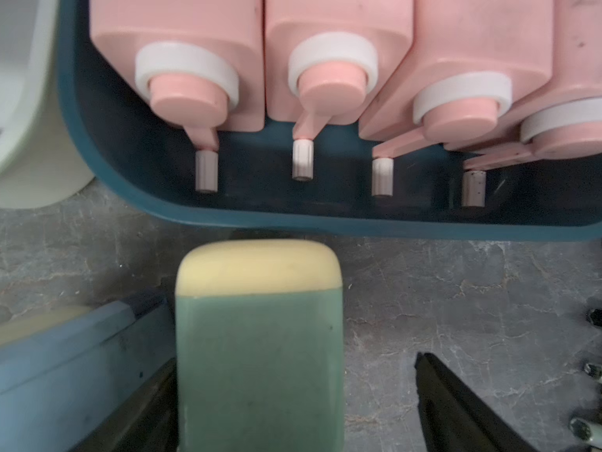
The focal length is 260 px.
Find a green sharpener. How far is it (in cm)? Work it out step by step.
Pixel: (259, 354)
Edges: (176, 356), (343, 353)
Size in the image = sqrt((343 - 176)**2 + (356 - 353)**2) = 167 px
Actual size ~ 5.0 cm
Depth = focal length * actual size / size in the image = 260 * 5.0 / 167 = 7.8 cm
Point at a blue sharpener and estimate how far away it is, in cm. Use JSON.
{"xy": [32, 374], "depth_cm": 7.0}
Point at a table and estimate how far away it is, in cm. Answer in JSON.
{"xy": [459, 285], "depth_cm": 17.1}
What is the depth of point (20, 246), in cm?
14.4
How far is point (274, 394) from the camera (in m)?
0.079
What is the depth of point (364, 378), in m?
0.161
